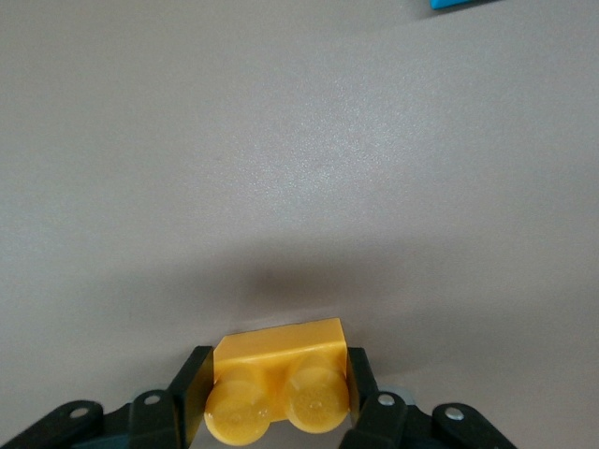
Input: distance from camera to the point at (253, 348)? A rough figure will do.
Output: Estimated at 16 centimeters.
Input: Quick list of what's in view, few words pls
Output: yellow two-stud brick, black gripper fingers, blue object at top edge, grey surface
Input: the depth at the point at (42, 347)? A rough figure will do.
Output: The camera is 19 centimeters from the point at (42, 347).
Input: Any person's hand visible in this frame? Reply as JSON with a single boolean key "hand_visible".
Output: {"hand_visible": false}
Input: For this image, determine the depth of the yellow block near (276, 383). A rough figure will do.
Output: Roughly 15 centimeters from the viewpoint.
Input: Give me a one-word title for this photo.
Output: Grasp
